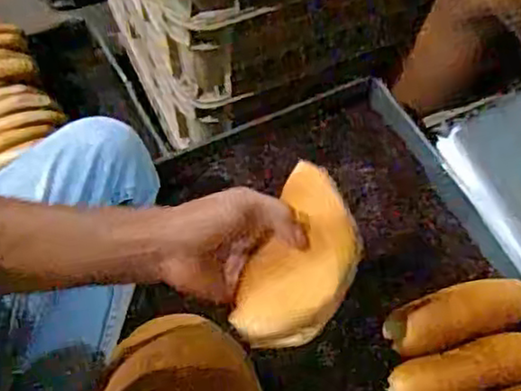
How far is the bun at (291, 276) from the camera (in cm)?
54.1
